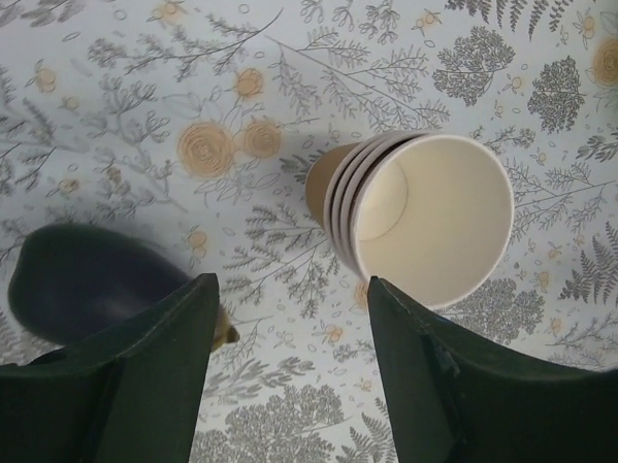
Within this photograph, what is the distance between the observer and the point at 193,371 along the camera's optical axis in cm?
11.2

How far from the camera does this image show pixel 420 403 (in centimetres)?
8.5

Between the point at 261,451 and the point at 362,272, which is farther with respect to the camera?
the point at 261,451

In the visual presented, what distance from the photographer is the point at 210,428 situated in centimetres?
33.9

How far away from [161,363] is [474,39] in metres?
0.339

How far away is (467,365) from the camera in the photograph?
0.070 meters

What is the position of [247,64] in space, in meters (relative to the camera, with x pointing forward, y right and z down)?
(0.280, -0.043, -0.116)

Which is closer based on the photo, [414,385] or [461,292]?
[414,385]

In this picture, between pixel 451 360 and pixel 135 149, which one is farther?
pixel 135 149

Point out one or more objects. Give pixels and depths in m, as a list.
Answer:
- purple eggplant [89, 285]: 0.219 m

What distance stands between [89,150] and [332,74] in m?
0.178

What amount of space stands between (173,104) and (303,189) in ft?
0.363

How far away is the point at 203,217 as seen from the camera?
11.67 inches

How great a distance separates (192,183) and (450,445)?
0.255 meters

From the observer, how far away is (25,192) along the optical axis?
10.25 inches

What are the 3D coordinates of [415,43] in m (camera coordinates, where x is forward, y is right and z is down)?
(0.310, 0.081, -0.143)

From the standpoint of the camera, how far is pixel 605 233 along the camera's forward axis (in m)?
0.409

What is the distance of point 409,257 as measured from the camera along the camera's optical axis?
25.1cm
